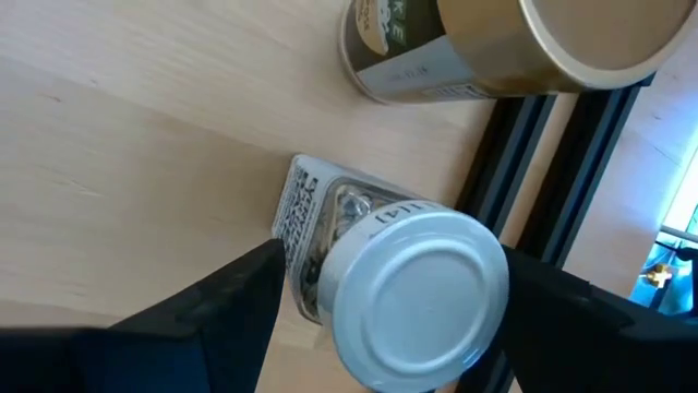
Q: Would the round tan-lidded spice jar at (432, 50) have a smaller row number than the lid at (412, 290) in an image array where row 0 is the top?
A: yes
Q: Trimming the image upward from its lower edge, which of the lid at (412, 290) or the round tan-lidded spice jar at (432, 50) is the first to be trimmed off?
A: the lid
